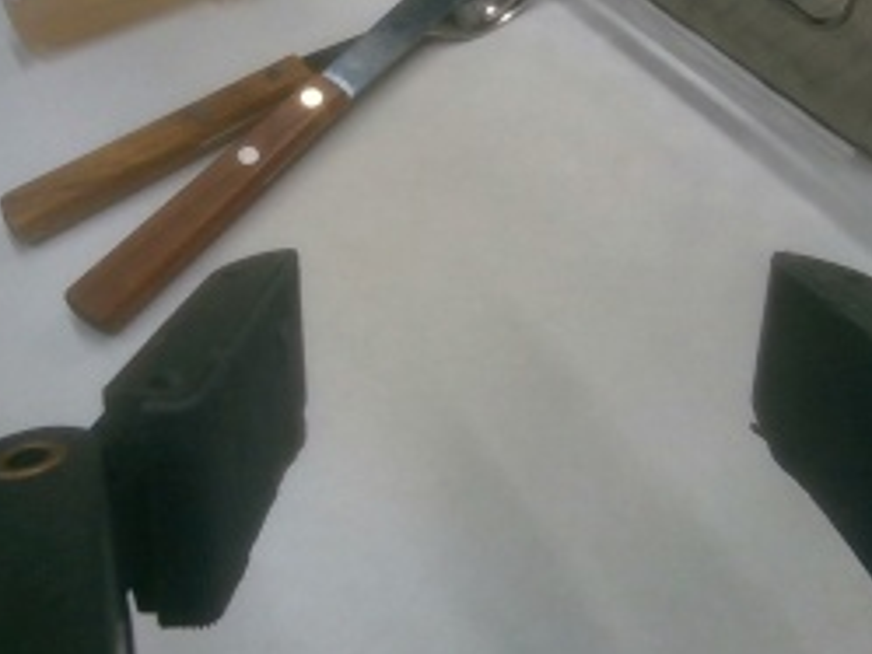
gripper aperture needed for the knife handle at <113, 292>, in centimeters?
Maybe 1.6 centimeters.

